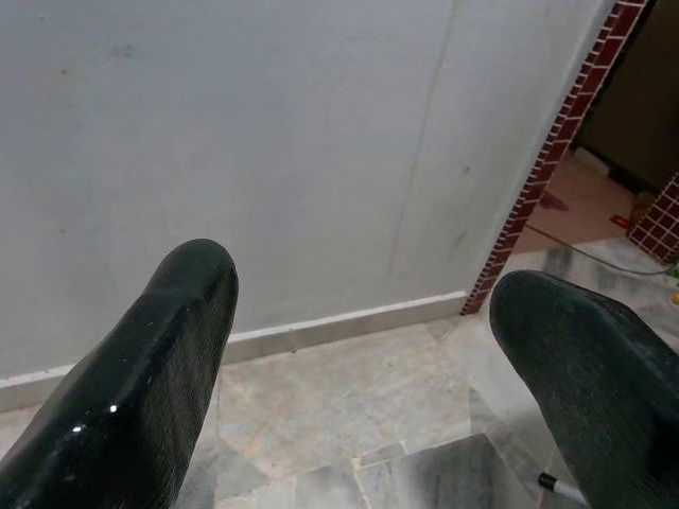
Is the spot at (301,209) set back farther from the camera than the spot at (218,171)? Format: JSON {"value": true}
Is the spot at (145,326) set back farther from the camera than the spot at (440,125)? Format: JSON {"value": false}
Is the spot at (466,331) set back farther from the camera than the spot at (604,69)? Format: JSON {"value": true}
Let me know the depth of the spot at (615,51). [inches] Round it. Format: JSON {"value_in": 31}
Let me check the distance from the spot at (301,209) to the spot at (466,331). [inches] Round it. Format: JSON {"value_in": 25}
